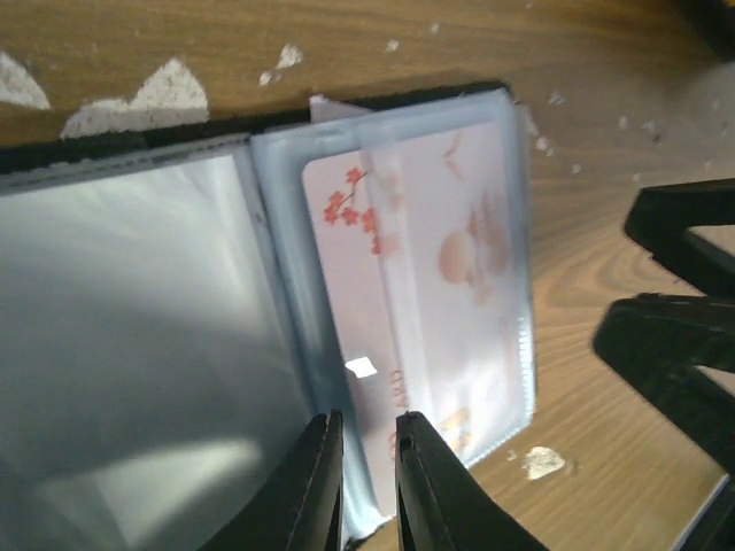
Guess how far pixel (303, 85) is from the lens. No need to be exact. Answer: approx. 9 cm
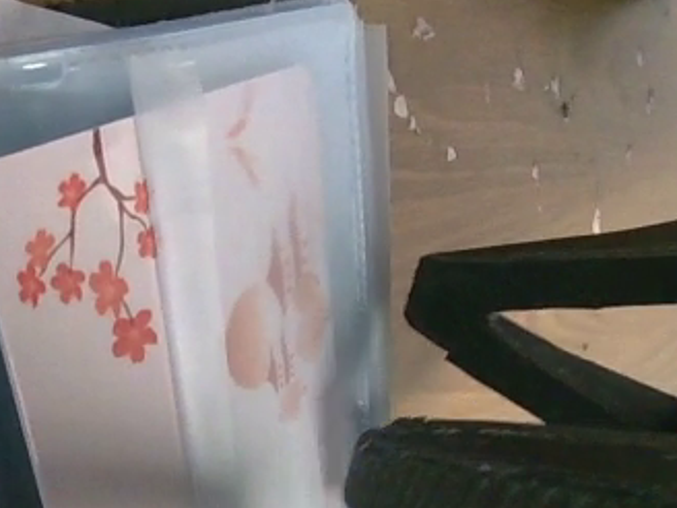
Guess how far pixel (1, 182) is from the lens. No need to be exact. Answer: approx. 6 cm
